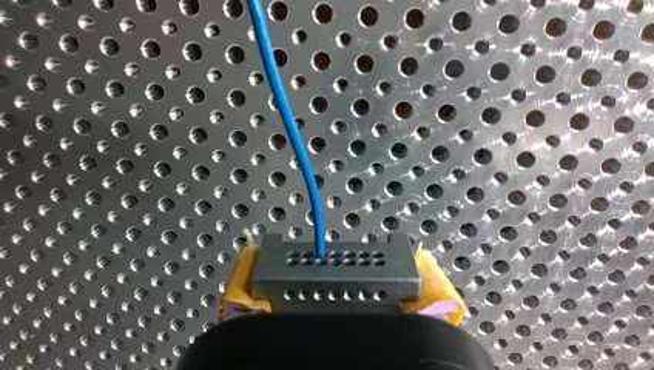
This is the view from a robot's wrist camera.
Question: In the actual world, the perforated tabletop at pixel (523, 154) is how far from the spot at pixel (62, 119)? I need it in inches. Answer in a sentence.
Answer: From the perforated tabletop at pixel (523, 154) to the spot at pixel (62, 119) it is 9.1 inches.

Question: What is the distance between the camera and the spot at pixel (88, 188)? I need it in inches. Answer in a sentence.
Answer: From the lens, the spot at pixel (88, 188) is about 9.9 inches away.

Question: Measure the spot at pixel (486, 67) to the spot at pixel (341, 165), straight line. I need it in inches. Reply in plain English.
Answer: Straight-line distance, the spot at pixel (486, 67) to the spot at pixel (341, 165): 3.2 inches.

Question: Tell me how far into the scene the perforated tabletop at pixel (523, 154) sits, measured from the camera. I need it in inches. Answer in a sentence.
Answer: The perforated tabletop at pixel (523, 154) appears at a camera distance of 8.9 inches.

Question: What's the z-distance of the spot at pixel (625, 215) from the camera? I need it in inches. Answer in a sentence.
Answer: The spot at pixel (625, 215) appears at a camera distance of 9.1 inches.

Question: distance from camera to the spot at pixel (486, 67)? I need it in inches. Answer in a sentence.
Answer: The image puts the spot at pixel (486, 67) at a depth of 8.2 inches.

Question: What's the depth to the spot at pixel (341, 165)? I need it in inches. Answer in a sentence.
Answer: From where the picture was taken, the spot at pixel (341, 165) is about 9.3 inches away.

